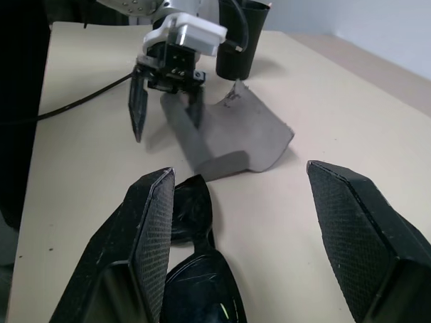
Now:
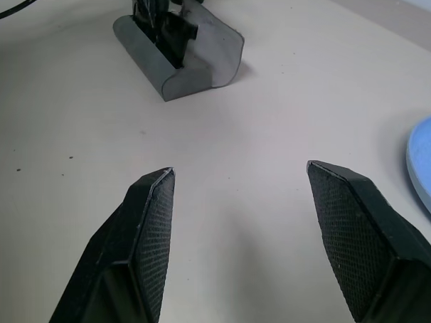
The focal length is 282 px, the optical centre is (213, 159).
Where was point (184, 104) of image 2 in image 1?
[220, 187]
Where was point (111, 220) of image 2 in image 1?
on the gripper
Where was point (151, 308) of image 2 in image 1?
on the gripper
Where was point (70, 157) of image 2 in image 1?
hidden
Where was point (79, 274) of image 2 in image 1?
on the gripper
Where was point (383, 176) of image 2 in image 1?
out of view
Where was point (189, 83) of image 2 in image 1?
[227, 166]
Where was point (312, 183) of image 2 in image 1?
on the gripper
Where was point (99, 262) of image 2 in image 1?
on the gripper
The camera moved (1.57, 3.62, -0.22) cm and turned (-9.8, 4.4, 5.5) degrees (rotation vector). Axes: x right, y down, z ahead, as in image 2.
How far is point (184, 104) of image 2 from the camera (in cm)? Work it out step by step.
Same point in image 1: (220, 187)
Lens distortion: small
Without the rotation = (220, 187) rotated by (9.8, -4.4, -5.5) degrees = (199, 139)
Parallax in y = 139 − 104 = 35 px
Pixels from centre = 139 − 159 = -20 px
Depth = (focal length × move down − pixels from centre × move ahead) / parallax = (282 × 3.62 − (-20) × (-0.22)) / 35 = (1020.84 − 4.4) / 35 = 1016.44 / 35 = 29.0 cm
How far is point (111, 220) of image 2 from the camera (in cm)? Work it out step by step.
Same point in image 1: it moves with the camera, so can't triangulate
Depth ≈ 6.8 cm
